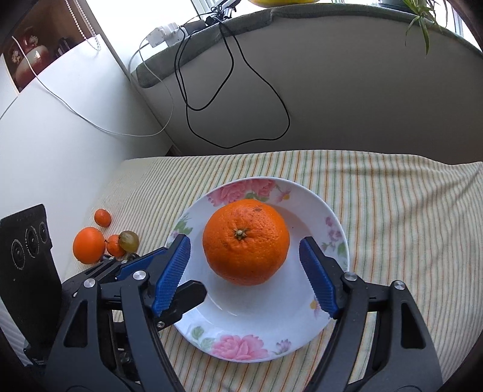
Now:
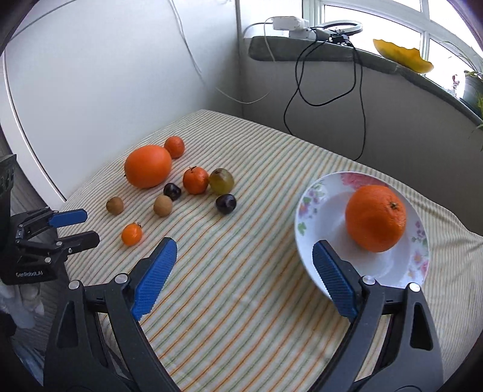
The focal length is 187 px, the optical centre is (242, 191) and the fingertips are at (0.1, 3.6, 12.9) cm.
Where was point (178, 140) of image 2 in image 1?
[101, 213]
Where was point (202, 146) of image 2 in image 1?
[121, 206]
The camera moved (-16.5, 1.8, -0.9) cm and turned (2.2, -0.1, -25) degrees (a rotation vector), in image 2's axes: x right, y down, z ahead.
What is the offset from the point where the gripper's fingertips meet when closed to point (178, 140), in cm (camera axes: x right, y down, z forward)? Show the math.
Same point in image 1: (101, 213)
Lens distortion: too large to triangulate
Depth by eye ≈ 29.9 cm
Right of the camera ≈ -11.1 cm
Down from the camera ≈ -8.8 cm
Offset = (right, down, depth) - fingertips = (-11.1, -8.8, 29.9) - (0.1, 3.6, 12.9) = (-11.2, -12.4, 17.0) cm
Between the fingers? no
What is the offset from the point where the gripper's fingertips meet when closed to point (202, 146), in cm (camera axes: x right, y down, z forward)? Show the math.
Same point in image 1: (121, 206)
Lens distortion: too large to triangulate
Depth by eye ≈ 33.2 cm
Right of the camera ≈ -7.5 cm
Down from the camera ≈ -8.4 cm
Offset = (right, down, depth) - fingertips = (-7.5, -8.4, 33.2) - (0.1, 3.6, 12.9) = (-7.6, -12.0, 20.3) cm
Between the fingers? no
